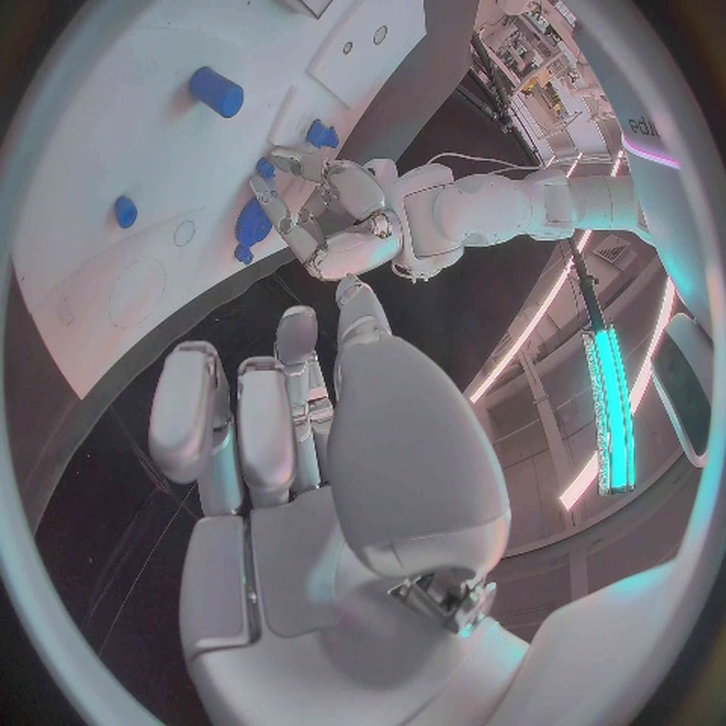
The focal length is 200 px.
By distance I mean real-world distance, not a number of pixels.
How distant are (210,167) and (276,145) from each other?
7.9cm

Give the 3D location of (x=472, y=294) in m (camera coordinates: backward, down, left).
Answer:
(-1.066, -0.326, -0.691)

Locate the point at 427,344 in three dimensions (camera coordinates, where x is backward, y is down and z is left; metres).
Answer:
(-1.162, -0.089, -0.423)

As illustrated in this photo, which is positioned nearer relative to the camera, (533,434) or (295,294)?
(295,294)

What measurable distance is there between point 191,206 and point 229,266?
0.12m

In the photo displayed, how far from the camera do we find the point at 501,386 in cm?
231.0

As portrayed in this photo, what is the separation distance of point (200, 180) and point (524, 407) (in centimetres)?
310.2

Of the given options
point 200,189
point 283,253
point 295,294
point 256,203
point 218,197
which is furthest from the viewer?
point 295,294

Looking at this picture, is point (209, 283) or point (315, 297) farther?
point (315, 297)

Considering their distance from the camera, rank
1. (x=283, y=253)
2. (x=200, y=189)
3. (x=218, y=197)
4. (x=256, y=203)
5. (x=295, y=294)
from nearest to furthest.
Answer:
(x=200, y=189) → (x=218, y=197) → (x=256, y=203) → (x=283, y=253) → (x=295, y=294)

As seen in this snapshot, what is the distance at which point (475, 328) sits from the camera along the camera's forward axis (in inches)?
43.94

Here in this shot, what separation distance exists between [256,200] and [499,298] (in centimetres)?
134.4

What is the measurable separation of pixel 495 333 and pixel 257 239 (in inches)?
52.98

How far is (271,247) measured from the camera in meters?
0.32

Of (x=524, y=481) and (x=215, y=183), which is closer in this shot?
(x=215, y=183)

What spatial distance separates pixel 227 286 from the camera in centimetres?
27.1

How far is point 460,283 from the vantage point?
41.44 inches

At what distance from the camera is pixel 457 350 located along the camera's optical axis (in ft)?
3.81

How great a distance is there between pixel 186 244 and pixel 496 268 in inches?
54.65

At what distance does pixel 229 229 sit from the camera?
0.19m

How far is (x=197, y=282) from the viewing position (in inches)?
7.54

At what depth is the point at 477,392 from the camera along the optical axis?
2073 mm

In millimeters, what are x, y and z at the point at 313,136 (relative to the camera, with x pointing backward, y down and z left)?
(-170, -201, 47)
